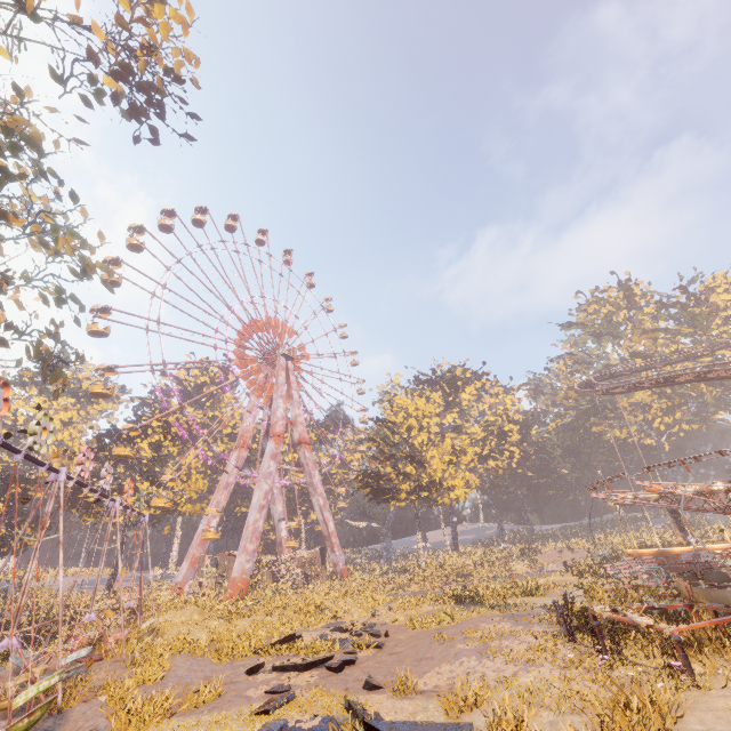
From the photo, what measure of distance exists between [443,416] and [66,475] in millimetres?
53393

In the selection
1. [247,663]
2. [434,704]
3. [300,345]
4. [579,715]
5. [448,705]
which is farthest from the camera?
[300,345]

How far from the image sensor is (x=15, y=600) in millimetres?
33156

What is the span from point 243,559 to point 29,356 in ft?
77.7

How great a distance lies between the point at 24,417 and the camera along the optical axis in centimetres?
6119

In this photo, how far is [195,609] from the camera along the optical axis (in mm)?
23656

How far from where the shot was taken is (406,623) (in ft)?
50.3

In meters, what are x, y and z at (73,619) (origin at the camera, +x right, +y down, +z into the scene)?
(-20.07, 17.48, 25.14)

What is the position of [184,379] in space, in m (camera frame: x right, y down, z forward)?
(-33.28, 2.62, 67.19)

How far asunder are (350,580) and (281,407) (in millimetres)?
20176

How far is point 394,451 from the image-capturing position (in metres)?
44.5

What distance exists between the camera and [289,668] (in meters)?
11.0

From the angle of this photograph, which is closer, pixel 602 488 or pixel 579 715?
pixel 579 715

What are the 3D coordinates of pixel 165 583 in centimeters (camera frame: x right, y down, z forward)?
(-2506, 2720, 4569)

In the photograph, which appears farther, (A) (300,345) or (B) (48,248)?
(A) (300,345)

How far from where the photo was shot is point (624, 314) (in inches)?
2488

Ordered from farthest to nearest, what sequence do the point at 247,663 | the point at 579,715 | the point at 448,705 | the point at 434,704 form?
1. the point at 247,663
2. the point at 434,704
3. the point at 448,705
4. the point at 579,715

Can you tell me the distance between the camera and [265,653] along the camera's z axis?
1310 cm

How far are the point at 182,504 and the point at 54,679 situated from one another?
35015 mm

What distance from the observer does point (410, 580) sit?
1335 inches

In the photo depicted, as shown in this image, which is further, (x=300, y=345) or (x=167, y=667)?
(x=300, y=345)

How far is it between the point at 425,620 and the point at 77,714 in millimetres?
11918

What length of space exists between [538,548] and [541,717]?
44530 millimetres
